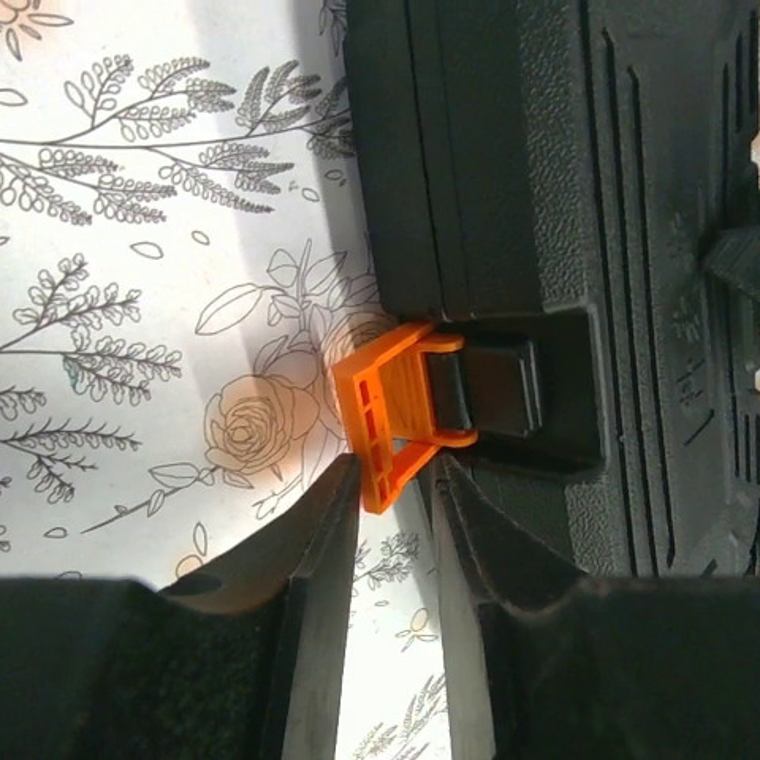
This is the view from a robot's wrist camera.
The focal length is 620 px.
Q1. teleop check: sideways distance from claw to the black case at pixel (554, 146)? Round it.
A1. 0.04 m to the right

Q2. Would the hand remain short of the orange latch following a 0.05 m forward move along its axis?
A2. no

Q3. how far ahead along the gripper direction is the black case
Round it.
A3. 0.04 m

